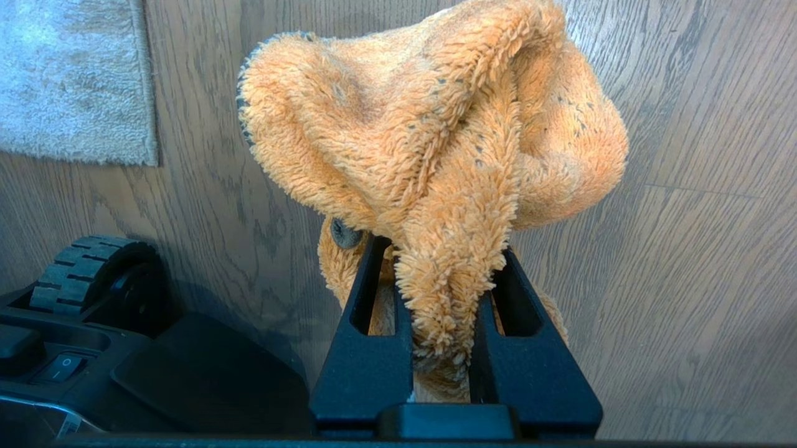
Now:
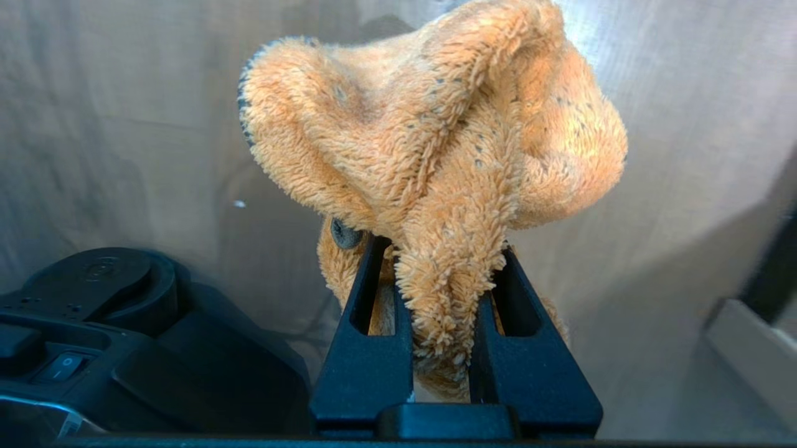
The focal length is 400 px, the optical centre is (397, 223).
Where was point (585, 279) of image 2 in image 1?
[770, 304]
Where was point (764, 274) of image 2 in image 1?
out of view
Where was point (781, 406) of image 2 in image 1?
out of view
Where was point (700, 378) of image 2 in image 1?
out of view
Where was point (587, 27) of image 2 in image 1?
out of view
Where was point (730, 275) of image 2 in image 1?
out of view
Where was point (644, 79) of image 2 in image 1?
out of view
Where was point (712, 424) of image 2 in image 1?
out of view
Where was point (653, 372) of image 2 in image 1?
out of view
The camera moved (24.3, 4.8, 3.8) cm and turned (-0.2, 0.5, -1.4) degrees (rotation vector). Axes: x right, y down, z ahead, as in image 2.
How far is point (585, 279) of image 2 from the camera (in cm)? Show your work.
Same point in image 1: (770, 304)
Lens distortion: too large to triangulate
Depth by eye ≈ 45.3 cm
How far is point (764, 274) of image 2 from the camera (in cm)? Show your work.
Same point in image 1: out of view, so can't triangulate
Depth by eye ≈ 41.0 cm
